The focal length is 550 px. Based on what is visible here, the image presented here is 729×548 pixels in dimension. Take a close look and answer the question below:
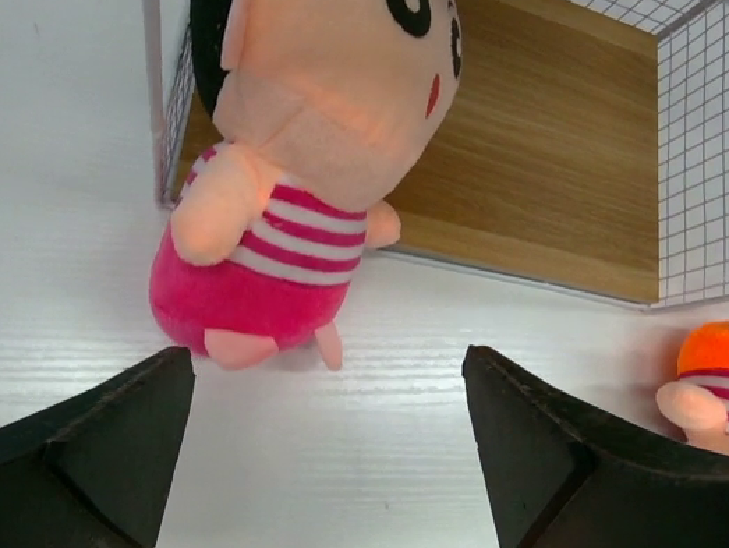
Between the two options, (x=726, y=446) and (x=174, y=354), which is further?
(x=726, y=446)

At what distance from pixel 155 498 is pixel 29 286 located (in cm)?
16.1

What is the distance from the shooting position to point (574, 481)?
0.081 metres

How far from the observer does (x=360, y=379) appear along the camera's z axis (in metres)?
0.277

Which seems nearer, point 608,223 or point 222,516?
point 222,516

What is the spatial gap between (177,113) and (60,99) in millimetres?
55

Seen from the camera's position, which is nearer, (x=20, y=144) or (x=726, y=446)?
(x=20, y=144)

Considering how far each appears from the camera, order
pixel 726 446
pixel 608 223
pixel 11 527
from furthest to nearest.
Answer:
pixel 608 223, pixel 726 446, pixel 11 527

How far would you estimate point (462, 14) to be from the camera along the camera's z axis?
12.98 inches

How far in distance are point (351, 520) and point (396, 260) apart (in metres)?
0.135

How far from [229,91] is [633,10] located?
312mm

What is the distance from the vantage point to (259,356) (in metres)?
0.211

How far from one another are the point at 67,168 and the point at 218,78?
115mm

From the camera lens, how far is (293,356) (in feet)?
0.883

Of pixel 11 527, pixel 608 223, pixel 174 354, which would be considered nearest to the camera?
pixel 11 527

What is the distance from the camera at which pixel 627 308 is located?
343 millimetres

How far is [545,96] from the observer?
0.339 m

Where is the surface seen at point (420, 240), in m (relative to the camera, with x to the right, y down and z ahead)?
(0.029, -0.017, 0.291)

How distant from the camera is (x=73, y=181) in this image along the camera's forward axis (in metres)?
0.253

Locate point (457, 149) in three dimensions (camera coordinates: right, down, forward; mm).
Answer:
(52, -69, 310)

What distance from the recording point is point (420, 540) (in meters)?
0.270

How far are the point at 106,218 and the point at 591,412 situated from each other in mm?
232

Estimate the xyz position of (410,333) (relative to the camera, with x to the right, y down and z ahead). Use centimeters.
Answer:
(2.4, 3.2, 29.2)
